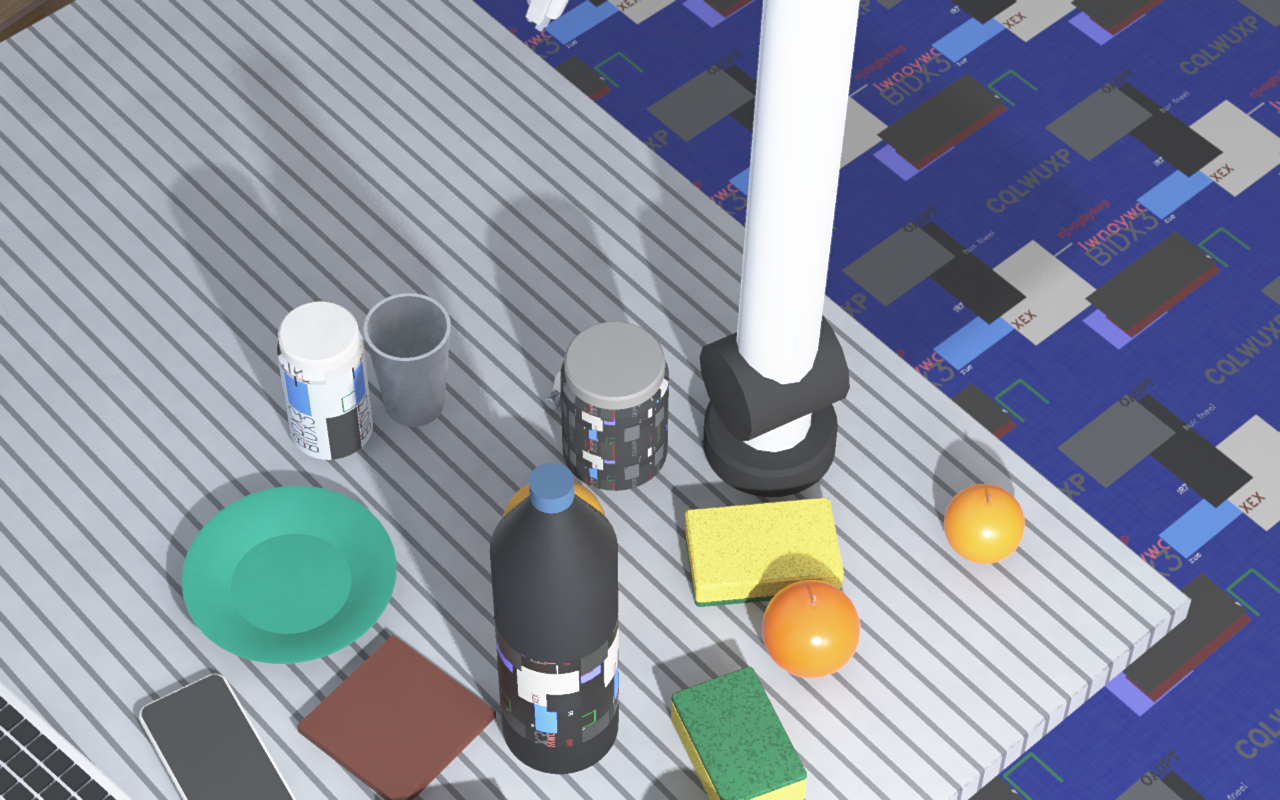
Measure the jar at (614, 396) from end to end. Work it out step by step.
Physical size ≈ 13.8 cm
Endpoints: (614, 322), (614, 490)
Apparent size = 490 - 322 = 168 px
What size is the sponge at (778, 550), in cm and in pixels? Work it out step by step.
Physical size ≈ 11.7 cm
Endpoints: (689, 558), (838, 545)
Apparent size = √((838 - 689)² + (558 - 545)²) = 150 px
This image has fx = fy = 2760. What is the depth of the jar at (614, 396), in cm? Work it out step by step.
Depth = focal length × physical size / apparent size = 2760 × 13.8 / 168 = 226.7 cm
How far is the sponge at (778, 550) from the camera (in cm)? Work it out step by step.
Depth = focal length × physical size / apparent size = 2760 × 11.7 / 150 = 215.3 cm
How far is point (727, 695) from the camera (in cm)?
204.9
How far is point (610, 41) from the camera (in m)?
3.662
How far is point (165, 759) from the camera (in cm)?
204.6
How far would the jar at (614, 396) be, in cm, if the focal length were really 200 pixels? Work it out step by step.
Depth = focal length × physical size / apparent size = 200 × 13.8 / 168 = 16.4 cm
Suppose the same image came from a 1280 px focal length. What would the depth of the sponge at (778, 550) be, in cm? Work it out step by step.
Depth = focal length × physical size / apparent size = 1280 × 11.7 / 150 = 99.8 cm
